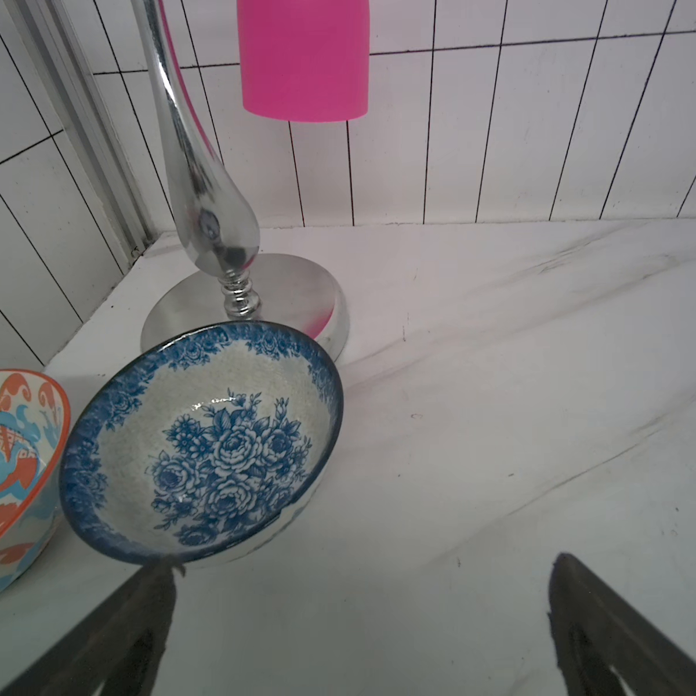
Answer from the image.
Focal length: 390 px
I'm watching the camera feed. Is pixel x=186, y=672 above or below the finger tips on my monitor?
below

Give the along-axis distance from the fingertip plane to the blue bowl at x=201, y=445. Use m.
roughly 0.101 meters

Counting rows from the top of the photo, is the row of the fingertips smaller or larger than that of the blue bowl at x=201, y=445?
larger

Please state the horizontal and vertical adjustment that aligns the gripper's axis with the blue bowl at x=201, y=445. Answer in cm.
7.4 centimeters to the left; 4.9 centimeters down

